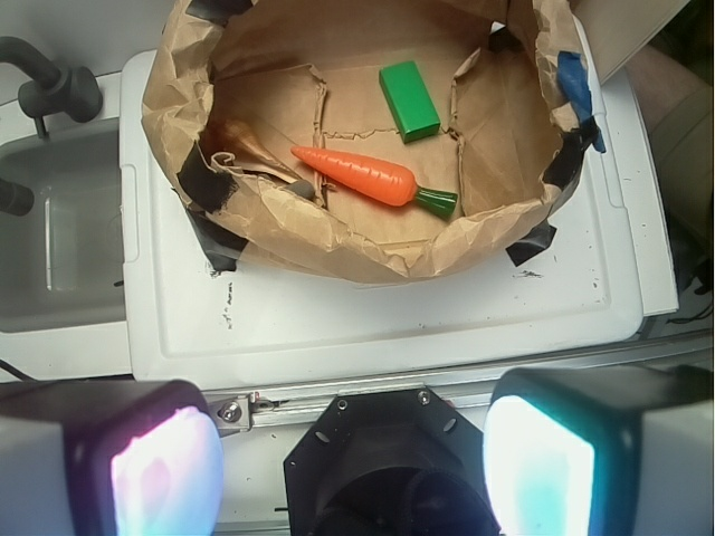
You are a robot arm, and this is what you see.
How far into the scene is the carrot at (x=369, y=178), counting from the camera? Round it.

The depth is 0.27 meters.

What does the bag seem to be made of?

brown paper

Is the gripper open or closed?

open

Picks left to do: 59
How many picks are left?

59 picks

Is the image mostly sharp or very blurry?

mostly sharp

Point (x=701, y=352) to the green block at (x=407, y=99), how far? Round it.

About 0.33 meters.

